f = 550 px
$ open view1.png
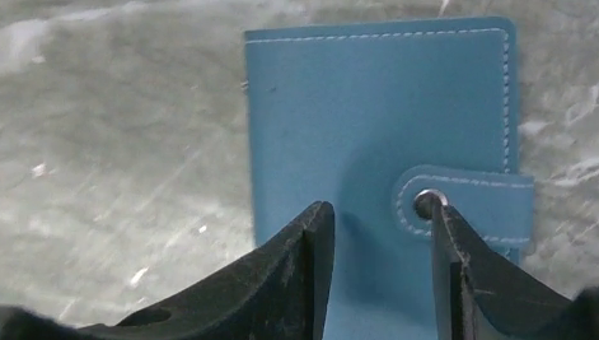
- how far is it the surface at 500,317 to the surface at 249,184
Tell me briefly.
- Approximately 123 mm.
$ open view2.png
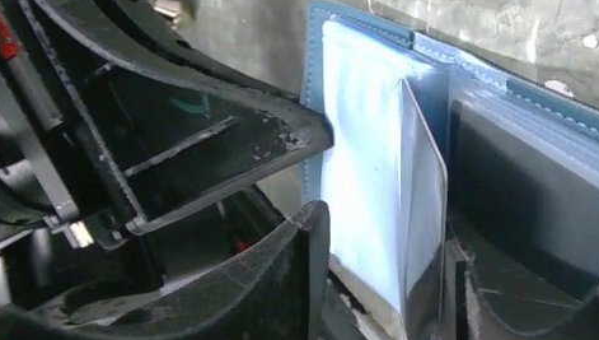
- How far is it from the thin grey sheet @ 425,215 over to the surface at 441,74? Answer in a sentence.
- I get 38 mm.
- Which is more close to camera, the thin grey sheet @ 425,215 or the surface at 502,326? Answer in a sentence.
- The surface at 502,326 sits closer.
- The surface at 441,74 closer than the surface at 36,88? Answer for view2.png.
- yes
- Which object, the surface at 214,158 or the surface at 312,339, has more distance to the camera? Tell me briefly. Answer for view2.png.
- The surface at 214,158, I'd say.
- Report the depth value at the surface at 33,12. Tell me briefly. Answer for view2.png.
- Close to 219 mm.
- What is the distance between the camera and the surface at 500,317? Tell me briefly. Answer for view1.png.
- Maybe 69 mm.
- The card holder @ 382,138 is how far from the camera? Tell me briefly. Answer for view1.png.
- 168 mm or so.
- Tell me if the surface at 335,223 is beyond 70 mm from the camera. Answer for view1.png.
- yes
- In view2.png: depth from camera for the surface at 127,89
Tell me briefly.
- 227 mm, roughly.
